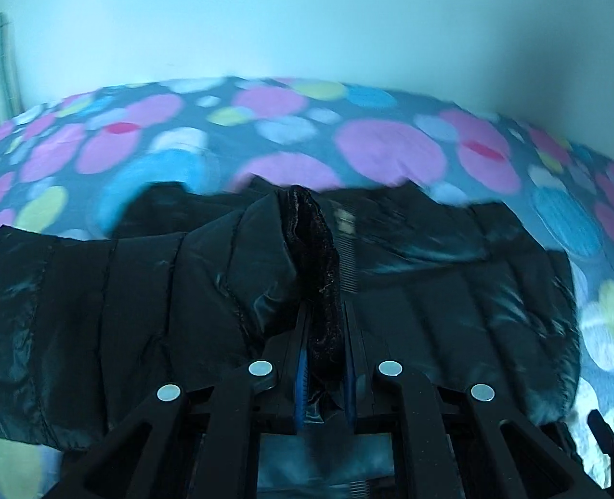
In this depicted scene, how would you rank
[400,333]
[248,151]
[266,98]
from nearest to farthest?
[400,333] → [248,151] → [266,98]

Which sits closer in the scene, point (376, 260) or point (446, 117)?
point (376, 260)

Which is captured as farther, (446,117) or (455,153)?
(446,117)

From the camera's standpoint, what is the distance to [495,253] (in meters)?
0.241

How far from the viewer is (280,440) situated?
14.9cm

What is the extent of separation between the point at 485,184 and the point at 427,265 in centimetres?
20.5

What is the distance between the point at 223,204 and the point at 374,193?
0.483ft

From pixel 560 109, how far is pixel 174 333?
0.839 m

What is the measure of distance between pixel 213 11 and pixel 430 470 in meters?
0.653

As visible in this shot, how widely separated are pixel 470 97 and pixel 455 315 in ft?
1.728

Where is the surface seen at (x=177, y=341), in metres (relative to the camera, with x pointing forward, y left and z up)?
(0.160, 0.078, -0.055)

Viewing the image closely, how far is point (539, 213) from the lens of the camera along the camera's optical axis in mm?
320

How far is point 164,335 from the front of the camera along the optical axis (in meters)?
0.162

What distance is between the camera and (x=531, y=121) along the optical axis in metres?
0.501

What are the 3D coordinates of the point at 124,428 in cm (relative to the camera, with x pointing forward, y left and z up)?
(5.3, 4.6, -4.4)

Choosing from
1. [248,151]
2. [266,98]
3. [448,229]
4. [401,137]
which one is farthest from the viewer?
[266,98]

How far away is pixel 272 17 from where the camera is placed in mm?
425

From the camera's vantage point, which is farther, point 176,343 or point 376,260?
point 376,260

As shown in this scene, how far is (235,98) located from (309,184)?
25.7 centimetres

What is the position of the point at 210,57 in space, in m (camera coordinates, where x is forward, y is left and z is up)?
(0.488, 0.203, 0.386)

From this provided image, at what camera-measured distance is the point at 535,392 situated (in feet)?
0.505

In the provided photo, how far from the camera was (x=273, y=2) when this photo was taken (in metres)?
0.400

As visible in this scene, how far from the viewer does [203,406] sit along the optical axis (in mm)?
69
